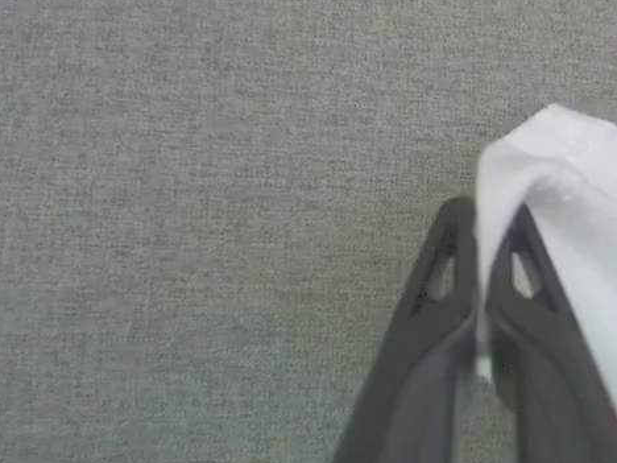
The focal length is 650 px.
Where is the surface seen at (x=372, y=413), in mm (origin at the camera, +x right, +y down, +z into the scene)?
(7, 19, 71)

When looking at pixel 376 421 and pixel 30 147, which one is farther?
pixel 30 147

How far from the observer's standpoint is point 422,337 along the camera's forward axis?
0.078m

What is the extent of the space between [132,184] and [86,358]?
0.045 m

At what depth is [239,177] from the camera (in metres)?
0.181

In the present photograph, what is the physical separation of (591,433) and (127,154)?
0.150m

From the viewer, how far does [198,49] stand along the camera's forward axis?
185mm

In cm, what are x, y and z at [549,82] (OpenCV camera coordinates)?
(6.9, -4.4, 17.5)

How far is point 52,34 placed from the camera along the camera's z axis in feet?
0.620

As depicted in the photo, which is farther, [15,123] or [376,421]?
[15,123]

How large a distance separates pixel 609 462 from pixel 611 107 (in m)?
0.141

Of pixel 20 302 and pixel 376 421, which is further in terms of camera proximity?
pixel 20 302

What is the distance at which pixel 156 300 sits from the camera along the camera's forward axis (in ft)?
0.590

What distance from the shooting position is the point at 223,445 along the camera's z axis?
17.6 centimetres

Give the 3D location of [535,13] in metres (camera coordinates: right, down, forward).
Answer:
(0.067, -0.065, 0.178)

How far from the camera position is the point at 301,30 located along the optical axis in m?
0.183

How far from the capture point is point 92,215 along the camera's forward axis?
0.601 feet

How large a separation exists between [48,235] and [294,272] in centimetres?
6.3

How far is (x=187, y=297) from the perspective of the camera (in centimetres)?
17.9

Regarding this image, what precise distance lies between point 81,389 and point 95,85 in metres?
0.079

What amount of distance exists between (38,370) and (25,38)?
0.288ft
